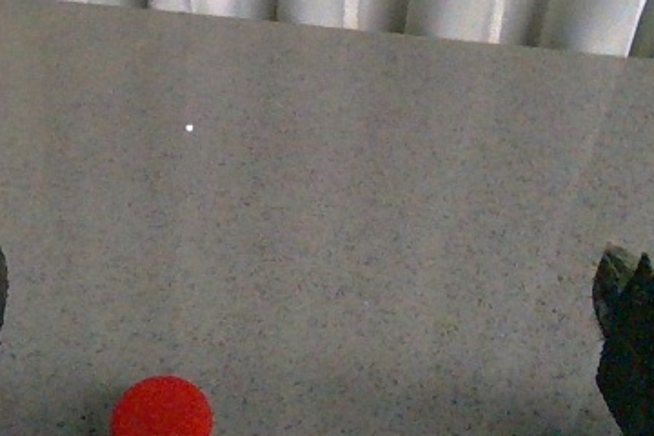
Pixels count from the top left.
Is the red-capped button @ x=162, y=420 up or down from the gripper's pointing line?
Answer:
Go down.
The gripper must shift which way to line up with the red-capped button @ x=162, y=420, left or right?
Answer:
Easy: left.
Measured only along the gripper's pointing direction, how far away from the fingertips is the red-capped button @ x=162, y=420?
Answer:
0.098m.
